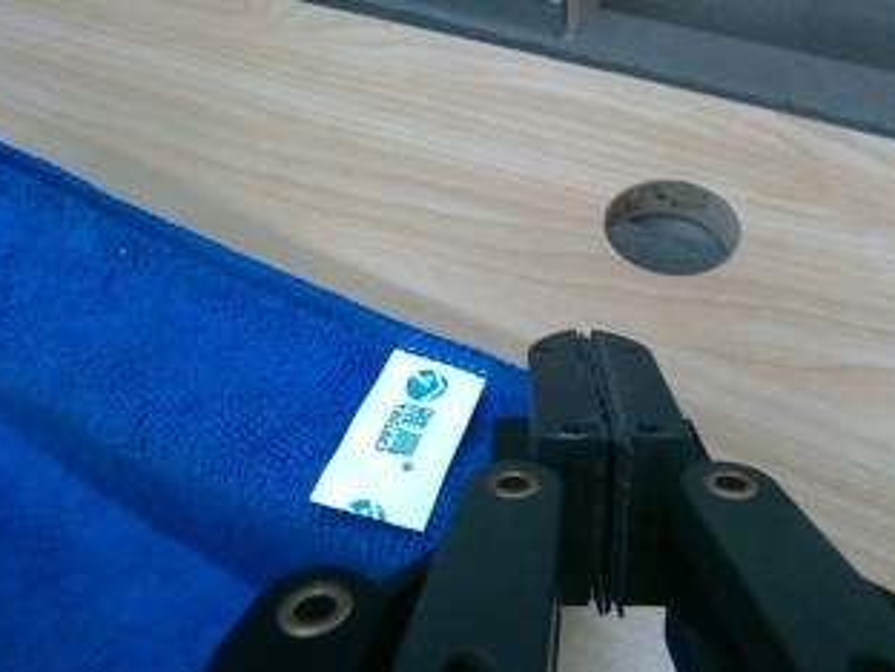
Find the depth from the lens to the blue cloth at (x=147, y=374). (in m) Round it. 0.19
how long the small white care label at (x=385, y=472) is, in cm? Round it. 5
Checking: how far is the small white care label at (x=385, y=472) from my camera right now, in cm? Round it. 16
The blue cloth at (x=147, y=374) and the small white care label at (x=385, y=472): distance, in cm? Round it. 9
